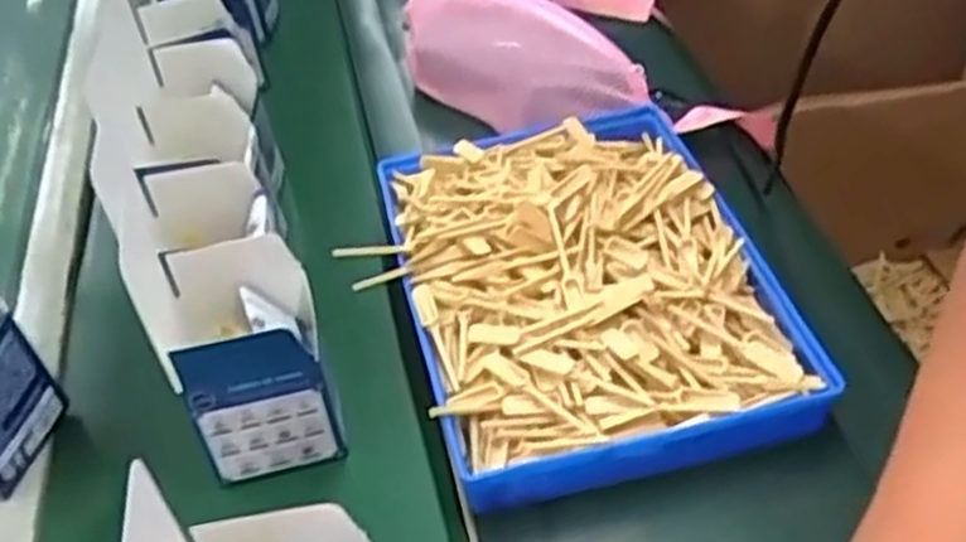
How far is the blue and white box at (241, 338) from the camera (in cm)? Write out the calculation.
Opposite edges: (257, 198), (321, 462)
Physical size: about 16.6 cm
Size in pixels = sqrt((321 - 257)^2 + (462 - 198)^2) = 272 px
Focal length: about 990 px
Distance from the camera = focal length * physical size / size in pixels = 990 * 16.6 / 272 = 60.4 cm
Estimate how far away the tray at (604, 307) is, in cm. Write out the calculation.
Opposite edges: (491, 136), (676, 469)
Physical size: about 26.2 cm
Size in pixels = sqrt((676 - 491)^2 + (469 - 136)^2) = 381 px
Distance from the camera = focal length * physical size / size in pixels = 990 * 26.2 / 381 = 68.1 cm
